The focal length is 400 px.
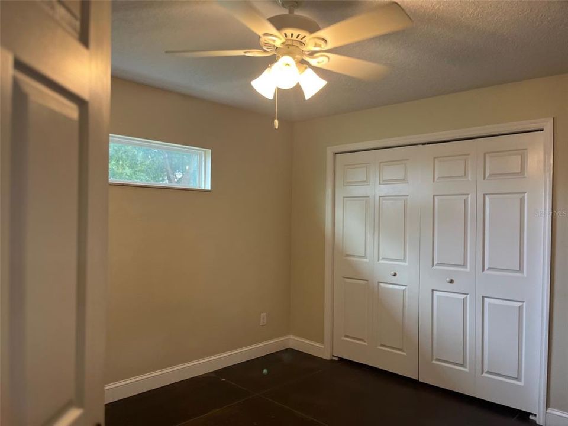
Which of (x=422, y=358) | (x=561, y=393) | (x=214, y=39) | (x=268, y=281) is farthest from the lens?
(x=268, y=281)

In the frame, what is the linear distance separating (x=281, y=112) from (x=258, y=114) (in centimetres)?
24

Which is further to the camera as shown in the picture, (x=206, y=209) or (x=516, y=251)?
(x=206, y=209)

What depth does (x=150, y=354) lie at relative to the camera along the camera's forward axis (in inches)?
123

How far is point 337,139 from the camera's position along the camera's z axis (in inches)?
153

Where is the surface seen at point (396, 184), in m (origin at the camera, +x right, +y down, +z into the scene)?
(0.99, -0.25, 3.50)

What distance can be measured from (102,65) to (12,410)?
753mm

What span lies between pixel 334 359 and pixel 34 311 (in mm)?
3514

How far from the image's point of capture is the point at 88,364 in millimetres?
915

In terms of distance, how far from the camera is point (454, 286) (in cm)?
316

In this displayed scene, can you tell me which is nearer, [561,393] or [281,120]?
[561,393]

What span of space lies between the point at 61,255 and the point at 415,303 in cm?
308

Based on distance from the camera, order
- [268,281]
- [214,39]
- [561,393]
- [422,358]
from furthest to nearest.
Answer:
[268,281], [422,358], [561,393], [214,39]

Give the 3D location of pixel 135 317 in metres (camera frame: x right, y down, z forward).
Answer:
(-1.13, 0.79, 3.02)

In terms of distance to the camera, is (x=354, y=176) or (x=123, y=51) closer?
(x=123, y=51)

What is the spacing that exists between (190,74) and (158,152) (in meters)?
0.74

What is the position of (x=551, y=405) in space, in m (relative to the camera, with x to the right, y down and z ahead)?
(1.80, 1.30, 2.69)

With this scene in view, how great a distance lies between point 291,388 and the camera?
3205 millimetres

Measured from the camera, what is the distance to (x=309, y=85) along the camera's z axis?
210cm

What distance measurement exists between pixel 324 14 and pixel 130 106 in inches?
67.4

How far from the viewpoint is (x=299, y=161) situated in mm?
4195

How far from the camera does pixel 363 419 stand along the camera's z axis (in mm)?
2734

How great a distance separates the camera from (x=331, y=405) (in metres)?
2.93
